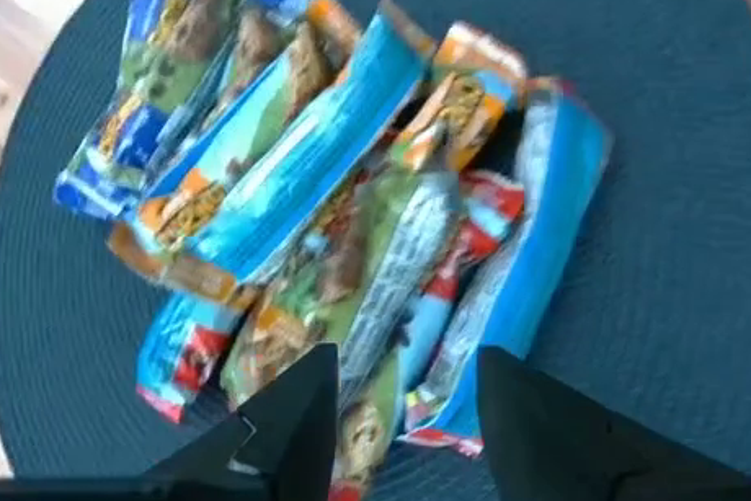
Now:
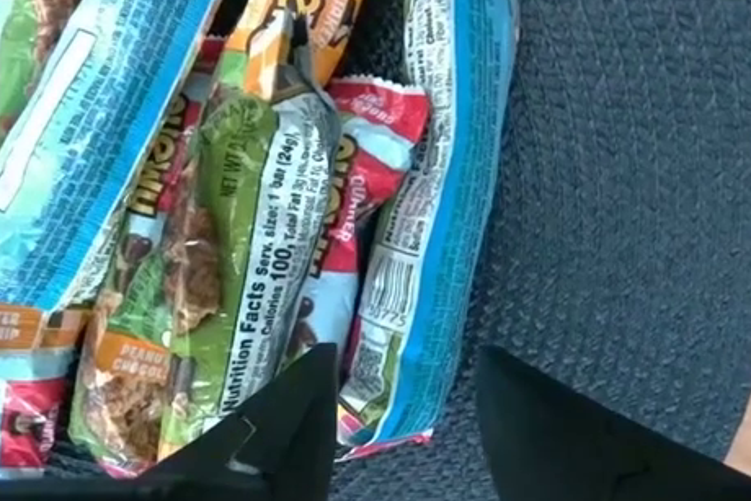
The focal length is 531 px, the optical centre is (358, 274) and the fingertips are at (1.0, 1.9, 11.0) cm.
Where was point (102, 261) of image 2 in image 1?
[280, 258]
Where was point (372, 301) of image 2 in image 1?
[456, 326]
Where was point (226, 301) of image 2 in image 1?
[358, 288]
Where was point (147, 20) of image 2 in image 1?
[353, 114]
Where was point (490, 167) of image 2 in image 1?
[564, 249]
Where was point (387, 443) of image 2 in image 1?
[443, 434]
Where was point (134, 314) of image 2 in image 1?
[292, 296]
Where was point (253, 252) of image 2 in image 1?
[384, 263]
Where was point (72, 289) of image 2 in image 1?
[257, 272]
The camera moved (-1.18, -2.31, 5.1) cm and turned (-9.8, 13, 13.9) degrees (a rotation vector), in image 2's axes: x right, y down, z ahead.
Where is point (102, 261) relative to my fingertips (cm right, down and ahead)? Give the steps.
Match in image 1: (280, 258)
Lens distortion: small
With the camera's turn undone = (280, 258) rotated by (9.8, -13, -13.9) degrees = (135, 199)
Disparity in y = 199 - 261 = -62 px
Pixels from centre = 199 - 274 = -75 px
Depth = (focal length * move down - pixels from centre * move ahead) / disparity = (531 * (-2.31) - (-75) * 5.1) / (-62) = (-1226.61 - (-382.5)) / (-62) = -844.11 / (-62) = 13.6 cm
Right of the camera = (x - centre x) * depth / focal length = (102 - 358) * 13.6 / 531 = -6.6 cm
Down from the camera = (y - centre y) * depth / focal length = (261 - 274) * 13.6 / 531 = -0.3 cm
Offset = (right, down, depth) - fingertips = (-6.6, -0.3, 13.6) - (1.0, 1.9, 11.0) = (-7.6, -2.2, 2.6) cm
Is that point where the fingertips would close? no
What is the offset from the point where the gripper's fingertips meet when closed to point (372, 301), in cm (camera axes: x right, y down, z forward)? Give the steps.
Match in image 1: (456, 326)
Lens distortion: small
With the camera's turn undone = (456, 326) rotated by (9.8, -13, -13.9) degrees = (334, 225)
Disparity in y = 225 - 301 = -76 px
Pixels from centre = 225 - 274 = -49 px
Depth = (focal length * move down - pixels from centre * move ahead) / disparity = (531 * (-2.31) - (-49) * 5.1) / (-76) = (-1226.61 - (-249.9)) / (-76) = -976.71 / (-76) = 12.9 cm
Right of the camera = (x - centre x) * depth / focal length = (372 - 358) * 12.9 / 531 = 0.3 cm
Down from the camera = (y - centre y) * depth / focal length = (301 - 274) * 12.9 / 531 = 0.7 cm
Offset = (right, down, depth) - fingertips = (0.3, 0.7, 12.9) - (1.0, 1.9, 11.0) = (-0.7, -1.2, 1.9) cm
Is that point where the fingertips would close? no
